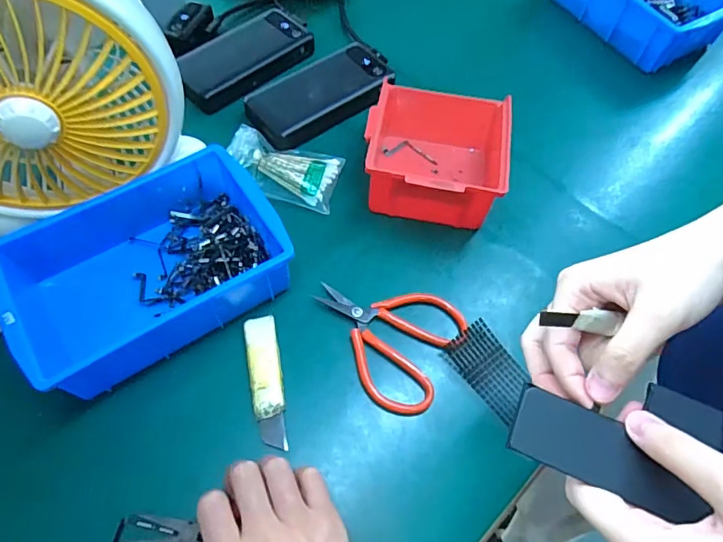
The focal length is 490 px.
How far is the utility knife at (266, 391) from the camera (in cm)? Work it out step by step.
Edges: (258, 317), (274, 448)
True size parallel to the image plane ≈ 10.3 cm
Size in the image = √((274 - 258)² + (448 - 317)²) = 132 px
Distance = focal length × true size / size in the image = 490 × 10.3 / 132 = 38.2 cm
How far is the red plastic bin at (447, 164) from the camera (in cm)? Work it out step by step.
Edges: (365, 154), (510, 154)
True size parallel to the image plane ≈ 13.7 cm
Size in the image = 510 - 365 = 145 px
Distance = focal length × true size / size in the image = 490 × 13.7 / 145 = 46.3 cm
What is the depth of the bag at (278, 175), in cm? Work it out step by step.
Edges: (226, 149), (335, 186)
True size parallel to the image plane ≈ 11.1 cm
Size in the image = √((335 - 226)² + (186 - 149)²) = 115 px
Distance = focal length × true size / size in the image = 490 × 11.1 / 115 = 47.3 cm
